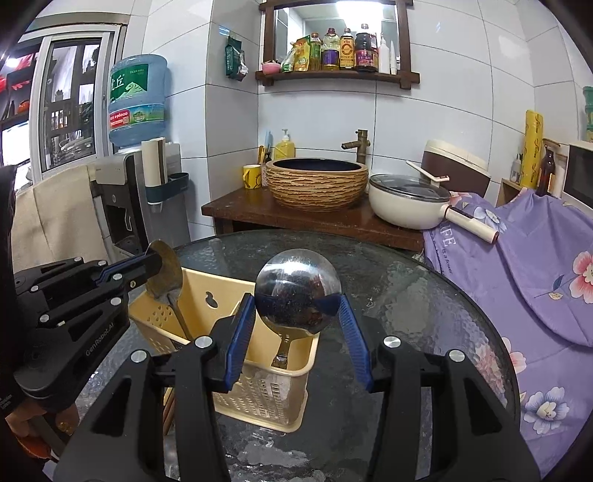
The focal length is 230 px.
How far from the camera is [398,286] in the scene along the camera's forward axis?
0.415m

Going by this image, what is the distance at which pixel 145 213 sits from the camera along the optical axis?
0.733m

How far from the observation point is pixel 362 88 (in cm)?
83.6

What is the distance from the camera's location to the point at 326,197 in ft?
2.317

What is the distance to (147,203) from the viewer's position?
732mm

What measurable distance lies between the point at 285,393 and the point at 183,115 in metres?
0.984

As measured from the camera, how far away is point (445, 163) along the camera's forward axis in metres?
0.653

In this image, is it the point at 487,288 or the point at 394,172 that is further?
the point at 394,172

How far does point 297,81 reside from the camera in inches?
36.02

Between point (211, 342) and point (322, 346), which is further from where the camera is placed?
point (322, 346)

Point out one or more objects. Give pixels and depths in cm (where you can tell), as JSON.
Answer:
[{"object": "cream pan", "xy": [408, 202], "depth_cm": 57.8}, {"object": "round glass table", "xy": [426, 304]}, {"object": "water dispenser", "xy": [137, 185]}, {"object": "purple flowered cloth", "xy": [537, 267]}, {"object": "cream plastic utensil caddy", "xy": [259, 378], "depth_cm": 11.9}, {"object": "brass-coloured spoon", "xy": [165, 273], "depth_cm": 16.7}]

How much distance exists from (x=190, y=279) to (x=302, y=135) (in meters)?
1.008

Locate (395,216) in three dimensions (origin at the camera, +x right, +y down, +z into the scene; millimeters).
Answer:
(291, -69, 626)

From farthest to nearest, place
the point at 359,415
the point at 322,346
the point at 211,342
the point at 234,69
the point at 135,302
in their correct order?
1. the point at 234,69
2. the point at 322,346
3. the point at 359,415
4. the point at 135,302
5. the point at 211,342

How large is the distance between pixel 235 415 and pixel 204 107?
35.97 inches

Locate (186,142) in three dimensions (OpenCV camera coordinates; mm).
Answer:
(-453, -401, 803)

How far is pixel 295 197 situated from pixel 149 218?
573 millimetres

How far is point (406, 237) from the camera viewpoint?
60.5 centimetres
